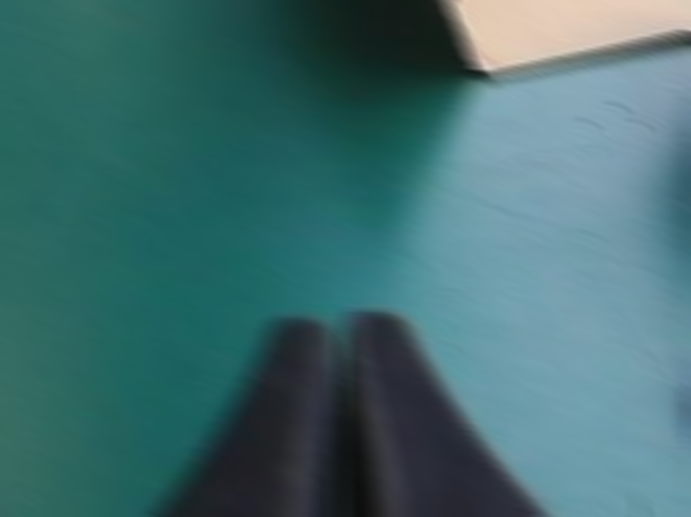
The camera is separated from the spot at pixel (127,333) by 33 centimetres.
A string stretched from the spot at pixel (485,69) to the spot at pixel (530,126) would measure 3 centimetres.
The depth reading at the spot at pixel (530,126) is 38 centimetres.
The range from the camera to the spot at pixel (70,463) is 31 centimetres.
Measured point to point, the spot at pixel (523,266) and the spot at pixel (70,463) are 14 centimetres apart.
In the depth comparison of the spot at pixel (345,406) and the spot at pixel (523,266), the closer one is the spot at pixel (345,406).
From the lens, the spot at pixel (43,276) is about 35 centimetres away.
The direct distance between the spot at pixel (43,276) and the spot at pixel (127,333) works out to 4 centimetres.
